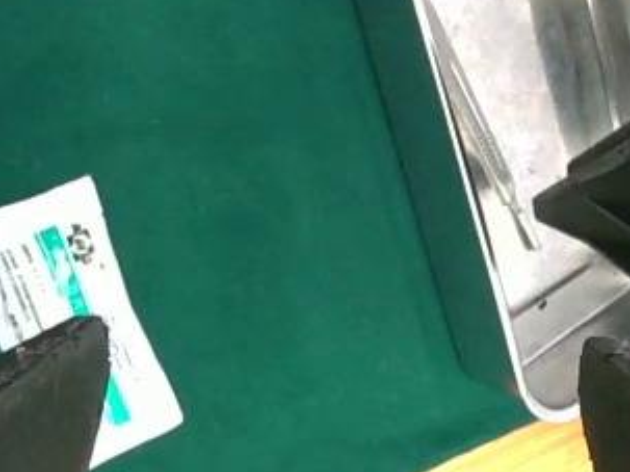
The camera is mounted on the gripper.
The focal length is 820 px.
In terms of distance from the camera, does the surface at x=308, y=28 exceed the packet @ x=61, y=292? Yep.
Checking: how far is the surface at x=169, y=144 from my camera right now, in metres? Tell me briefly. About 0.288m from the camera.
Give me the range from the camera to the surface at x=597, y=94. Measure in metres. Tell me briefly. Around 0.411m.
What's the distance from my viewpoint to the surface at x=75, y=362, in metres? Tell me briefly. 0.133m or so.
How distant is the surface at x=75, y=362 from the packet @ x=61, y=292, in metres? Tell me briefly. ~0.142m
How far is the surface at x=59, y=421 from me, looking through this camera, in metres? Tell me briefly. It's about 0.126m away.
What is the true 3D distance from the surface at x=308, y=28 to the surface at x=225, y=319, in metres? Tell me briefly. Around 0.116m.
